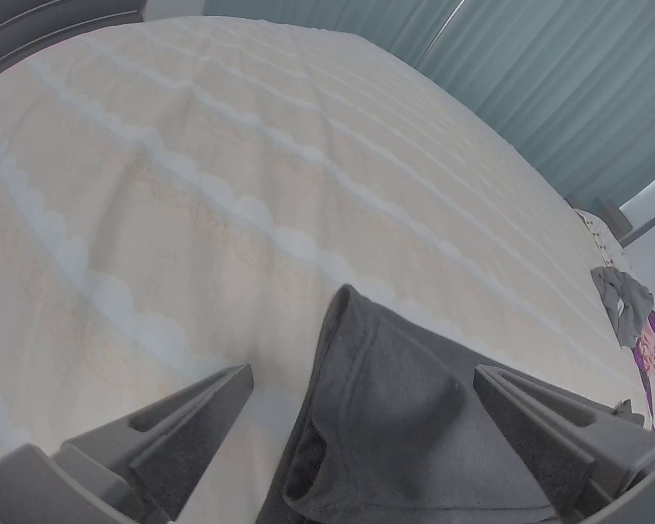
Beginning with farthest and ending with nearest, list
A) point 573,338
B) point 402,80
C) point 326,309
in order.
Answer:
point 402,80
point 573,338
point 326,309

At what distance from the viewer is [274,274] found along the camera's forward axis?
119 mm

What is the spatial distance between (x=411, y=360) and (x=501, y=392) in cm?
5.2

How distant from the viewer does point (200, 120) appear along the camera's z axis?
6.11 inches

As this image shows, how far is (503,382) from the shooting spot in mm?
69

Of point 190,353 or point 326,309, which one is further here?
point 326,309

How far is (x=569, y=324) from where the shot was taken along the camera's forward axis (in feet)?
0.695

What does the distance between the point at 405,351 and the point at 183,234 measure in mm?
125

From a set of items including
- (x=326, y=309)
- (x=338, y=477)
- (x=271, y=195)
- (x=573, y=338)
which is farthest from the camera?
(x=573, y=338)

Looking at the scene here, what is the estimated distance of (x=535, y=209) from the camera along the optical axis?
0.406 m

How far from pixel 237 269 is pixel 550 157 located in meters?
1.835

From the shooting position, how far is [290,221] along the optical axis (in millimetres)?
139

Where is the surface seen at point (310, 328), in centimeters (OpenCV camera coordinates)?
(-0.8, 3.1, 11.2)

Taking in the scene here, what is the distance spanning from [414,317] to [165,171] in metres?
0.169

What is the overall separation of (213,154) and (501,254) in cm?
28.3

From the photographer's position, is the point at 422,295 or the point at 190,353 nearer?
the point at 190,353

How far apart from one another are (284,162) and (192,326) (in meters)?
0.121

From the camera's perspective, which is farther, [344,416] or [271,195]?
[271,195]

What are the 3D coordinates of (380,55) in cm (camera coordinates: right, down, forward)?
(16.5, -73.4, 67.4)

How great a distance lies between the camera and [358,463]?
0.264 feet

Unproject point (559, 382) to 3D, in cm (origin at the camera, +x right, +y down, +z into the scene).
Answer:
(21.8, 12.1, 15.2)

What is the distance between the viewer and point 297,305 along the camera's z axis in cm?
11.5

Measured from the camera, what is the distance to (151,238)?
102 mm
